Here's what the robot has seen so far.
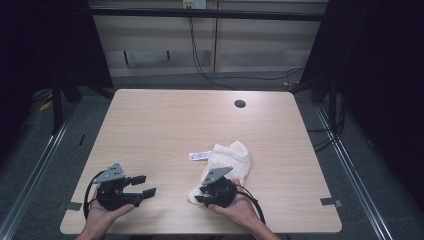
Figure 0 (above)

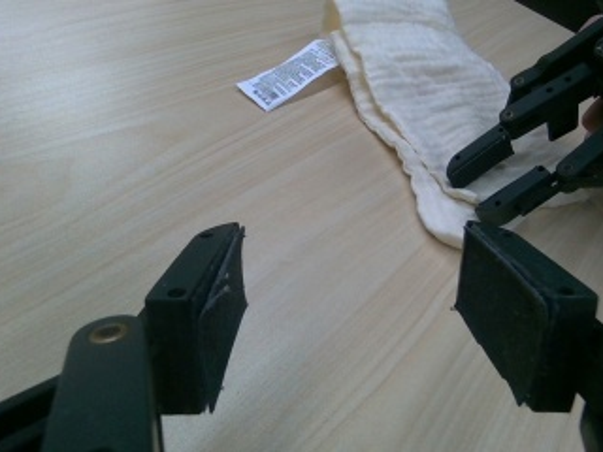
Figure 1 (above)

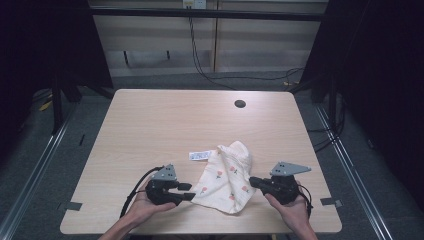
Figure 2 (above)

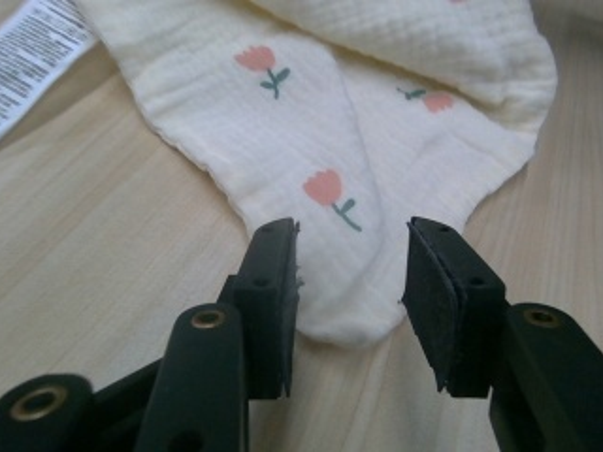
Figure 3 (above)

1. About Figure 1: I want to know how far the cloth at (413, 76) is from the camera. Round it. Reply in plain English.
The cloth at (413, 76) lies at roughly 30 cm from the camera.
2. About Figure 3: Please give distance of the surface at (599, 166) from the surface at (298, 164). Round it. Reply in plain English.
A straight line from the surface at (599, 166) to the surface at (298, 164) would be 16 cm long.
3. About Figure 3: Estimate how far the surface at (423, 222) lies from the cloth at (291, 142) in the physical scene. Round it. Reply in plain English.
The direct distance between the cloth at (291, 142) and the surface at (423, 222) works out to 8 cm.
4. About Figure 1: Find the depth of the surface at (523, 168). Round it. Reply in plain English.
The scene depth at the surface at (523, 168) is 27 cm.
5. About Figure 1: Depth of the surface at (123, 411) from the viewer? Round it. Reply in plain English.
The surface at (123, 411) appears at a camera distance of 5 cm.
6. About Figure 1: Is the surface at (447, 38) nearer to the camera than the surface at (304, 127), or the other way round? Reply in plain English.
Looking at the surface at (304, 127) and the surface at (447, 38), the camera sits closer to the surface at (304, 127).
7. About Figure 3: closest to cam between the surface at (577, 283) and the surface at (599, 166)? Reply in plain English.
Out of the surface at (577, 283) and the surface at (599, 166), closest to the camera is the surface at (577, 283).
